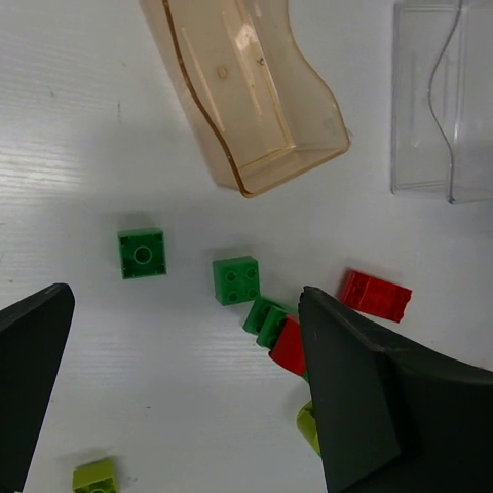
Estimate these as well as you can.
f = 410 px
- Figure out the distance from the fingertips to the loose green lego at (x=142, y=254).
A: 0.22 m B: 0.14 m
- B
